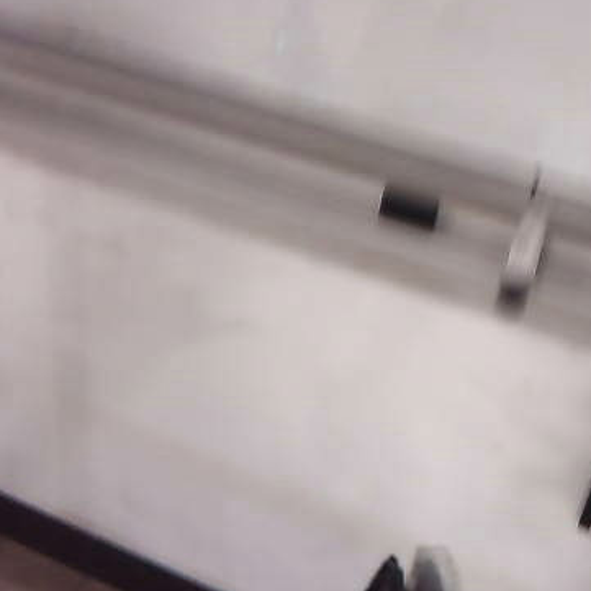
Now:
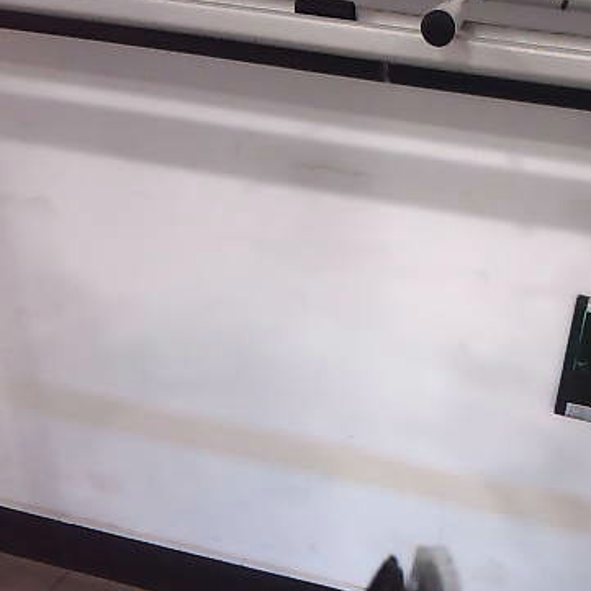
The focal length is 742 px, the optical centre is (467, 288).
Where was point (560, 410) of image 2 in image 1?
[586, 523]
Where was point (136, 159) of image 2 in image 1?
[211, 220]
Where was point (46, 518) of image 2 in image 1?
[75, 525]
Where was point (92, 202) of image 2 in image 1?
[164, 251]
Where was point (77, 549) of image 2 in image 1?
[100, 559]
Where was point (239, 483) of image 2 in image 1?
[261, 531]
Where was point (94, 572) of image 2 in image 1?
[112, 583]
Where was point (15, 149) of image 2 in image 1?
[99, 192]
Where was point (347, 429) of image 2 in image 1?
[372, 501]
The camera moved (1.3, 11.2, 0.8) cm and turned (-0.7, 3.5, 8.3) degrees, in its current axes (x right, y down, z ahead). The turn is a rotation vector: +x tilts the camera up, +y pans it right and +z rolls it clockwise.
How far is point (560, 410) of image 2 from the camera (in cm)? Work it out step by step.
In image 1: (586, 523)
Lens distortion: small
With the camera's turn undone = (586, 523) rotated by (0.7, -3.5, -8.3) degrees = (571, 495)
Parallax in y = 495 - 410 = 85 px
Pixels from centre = 495 - 288 = 207 px
Depth = (focal length × move down - pixels from centre × move ahead) / parallax = (742 × 11.2 - 207 × 0.8) / 85 = (8310.4 - 165.6) / 85 = 8144.8 / 85 = 95.8 cm
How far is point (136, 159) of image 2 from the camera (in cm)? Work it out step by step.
In image 1: (211, 220)
Lens distortion: small
With the camera's turn undone = (211, 220) rotated by (0.7, -3.5, -8.3) degrees = (151, 251)
Parallax in y = 251 - 159 = 92 px
Pixels from centre = 251 - 288 = -37 px
Depth = (focal length × move down - pixels from centre × move ahead) / parallax = (742 × 11.2 - (-37) × 0.8) / 92 = (8310.4 - (-29.6)) / 92 = 8340 / 92 = 90.7 cm
